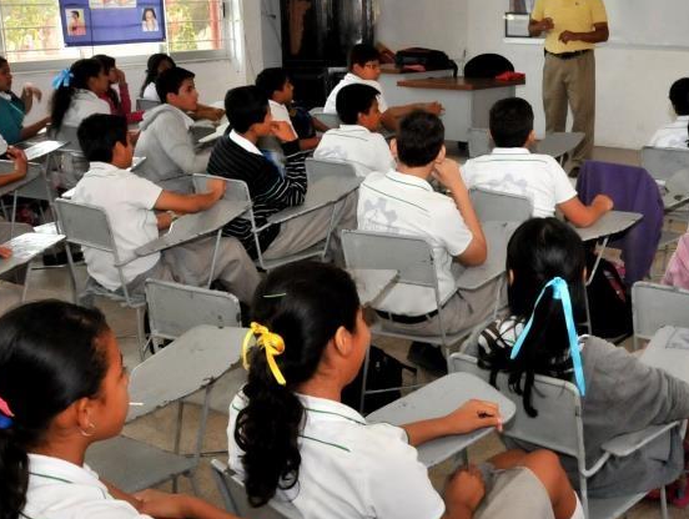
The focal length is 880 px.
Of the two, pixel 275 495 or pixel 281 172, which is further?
pixel 281 172

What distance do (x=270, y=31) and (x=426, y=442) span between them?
26.4 ft

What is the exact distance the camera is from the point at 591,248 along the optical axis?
11.0 feet

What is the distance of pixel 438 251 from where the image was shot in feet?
9.22

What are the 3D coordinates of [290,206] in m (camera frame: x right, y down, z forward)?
(-0.22, -0.22, 3.63)

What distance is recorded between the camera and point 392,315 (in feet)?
9.55

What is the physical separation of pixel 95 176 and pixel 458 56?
20.2 feet

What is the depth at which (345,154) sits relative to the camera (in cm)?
409

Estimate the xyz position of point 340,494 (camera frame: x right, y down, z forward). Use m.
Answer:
(-0.01, 0.37, 1.41)

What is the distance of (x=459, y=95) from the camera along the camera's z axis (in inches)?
275

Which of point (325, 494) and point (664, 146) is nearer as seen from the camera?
point (325, 494)

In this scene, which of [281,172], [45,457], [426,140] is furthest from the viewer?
[281,172]

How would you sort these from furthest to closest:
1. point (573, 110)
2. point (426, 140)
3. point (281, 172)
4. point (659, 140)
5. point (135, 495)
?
point (573, 110) → point (659, 140) → point (281, 172) → point (426, 140) → point (135, 495)

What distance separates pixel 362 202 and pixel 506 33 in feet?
19.1

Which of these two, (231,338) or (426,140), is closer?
(231,338)

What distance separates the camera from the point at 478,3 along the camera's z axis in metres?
8.38

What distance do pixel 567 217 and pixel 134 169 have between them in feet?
7.11

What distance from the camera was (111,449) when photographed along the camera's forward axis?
6.69 feet

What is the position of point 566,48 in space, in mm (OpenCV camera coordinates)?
(1690, -1614, 6588)

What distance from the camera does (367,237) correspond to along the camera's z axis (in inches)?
108

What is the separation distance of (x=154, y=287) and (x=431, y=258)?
0.82 metres

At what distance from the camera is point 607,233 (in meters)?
2.94

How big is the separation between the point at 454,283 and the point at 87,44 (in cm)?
583
